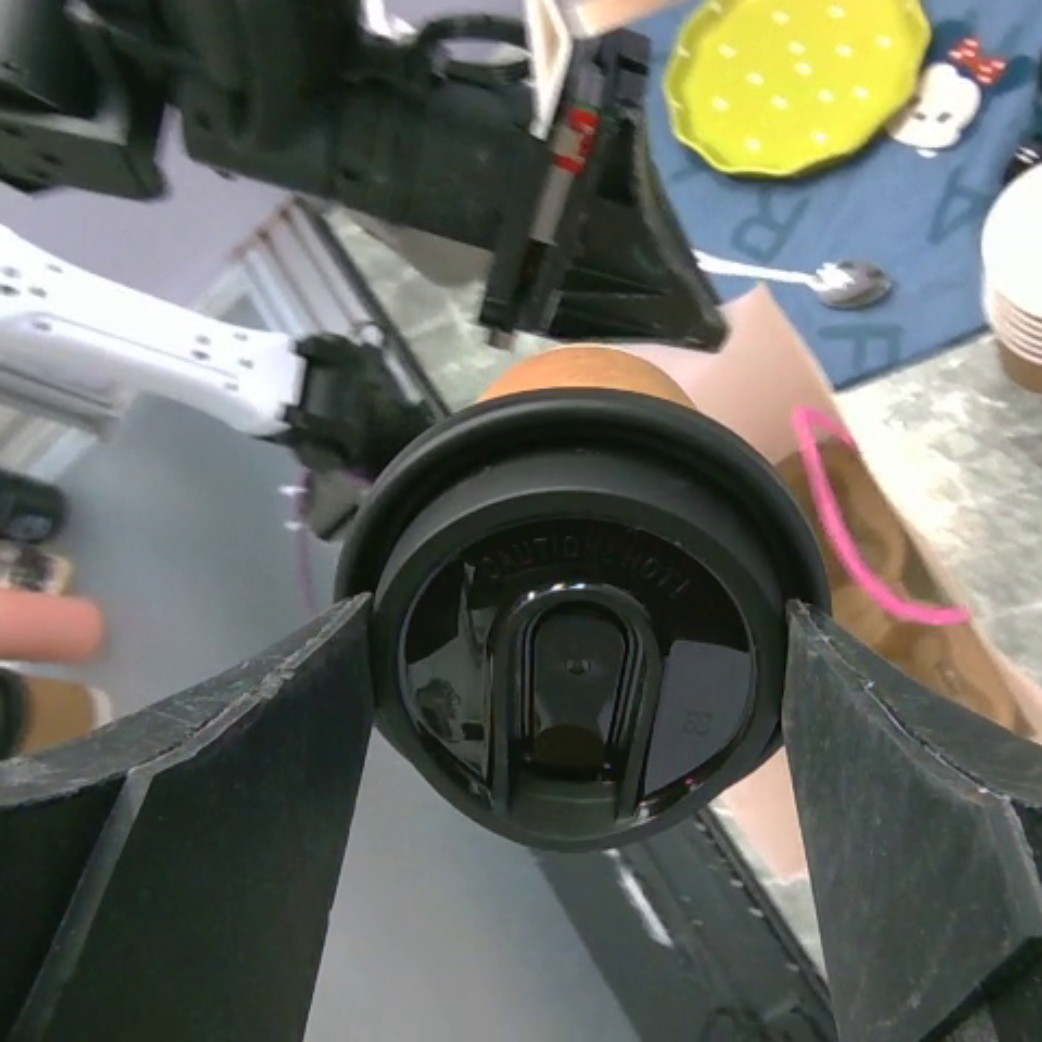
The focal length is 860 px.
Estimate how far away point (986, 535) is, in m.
0.541
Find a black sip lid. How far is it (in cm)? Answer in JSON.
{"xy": [582, 563], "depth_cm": 13.7}
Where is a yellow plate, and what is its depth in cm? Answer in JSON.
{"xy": [780, 87], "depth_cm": 65.3}
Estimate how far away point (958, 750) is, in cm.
8.3
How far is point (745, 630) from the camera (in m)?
0.140
